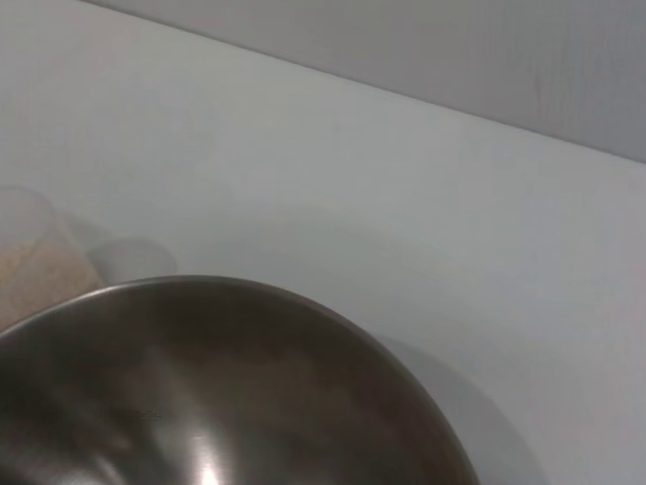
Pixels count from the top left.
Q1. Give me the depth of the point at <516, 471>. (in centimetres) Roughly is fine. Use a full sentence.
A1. In this image, the depth of the point at <516, 471> is roughly 23 centimetres.

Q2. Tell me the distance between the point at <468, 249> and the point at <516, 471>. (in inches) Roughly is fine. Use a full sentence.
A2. The segment joining the point at <468, 249> and the point at <516, 471> has a length of 4 inches.

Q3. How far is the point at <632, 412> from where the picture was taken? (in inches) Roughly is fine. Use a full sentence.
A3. The point at <632, 412> lies at roughly 9 inches from the camera.

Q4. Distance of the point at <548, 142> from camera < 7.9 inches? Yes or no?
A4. No.

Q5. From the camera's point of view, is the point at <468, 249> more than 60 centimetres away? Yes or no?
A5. No.

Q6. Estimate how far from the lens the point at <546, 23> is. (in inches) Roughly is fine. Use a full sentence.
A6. The camera is separated from the point at <546, 23> by 11 inches.

